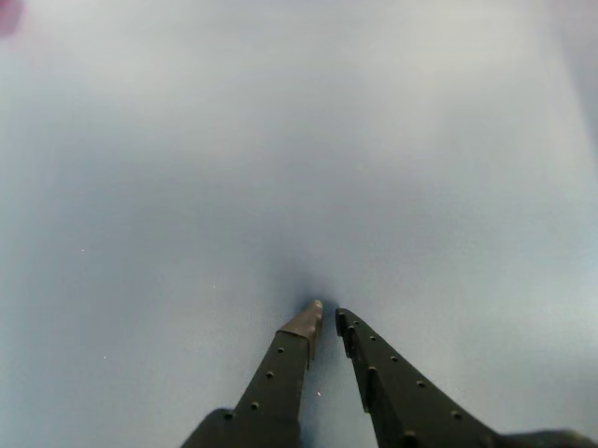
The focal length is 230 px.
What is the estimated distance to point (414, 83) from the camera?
12.6 cm

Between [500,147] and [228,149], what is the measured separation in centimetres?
14.6

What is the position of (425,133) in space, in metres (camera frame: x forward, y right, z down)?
(0.124, 0.072, -0.049)

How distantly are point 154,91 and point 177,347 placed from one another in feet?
0.455

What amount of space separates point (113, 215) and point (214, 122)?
0.073 metres

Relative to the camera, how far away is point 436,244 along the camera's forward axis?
0.391ft

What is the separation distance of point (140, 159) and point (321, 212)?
10.2 cm

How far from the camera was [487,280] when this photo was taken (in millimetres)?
119

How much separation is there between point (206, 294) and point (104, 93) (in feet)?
0.413

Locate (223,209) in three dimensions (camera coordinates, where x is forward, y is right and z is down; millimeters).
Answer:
(122, -36, -8)

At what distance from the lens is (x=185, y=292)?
0.390 feet

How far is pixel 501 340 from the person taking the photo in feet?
0.386

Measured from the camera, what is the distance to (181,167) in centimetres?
12.4

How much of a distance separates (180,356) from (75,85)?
16.1 cm

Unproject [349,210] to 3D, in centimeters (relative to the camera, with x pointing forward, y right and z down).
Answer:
(12.1, 3.0, -0.7)

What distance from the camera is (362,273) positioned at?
0.119 metres

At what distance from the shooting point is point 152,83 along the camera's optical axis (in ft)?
0.419

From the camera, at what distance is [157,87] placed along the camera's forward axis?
128 mm
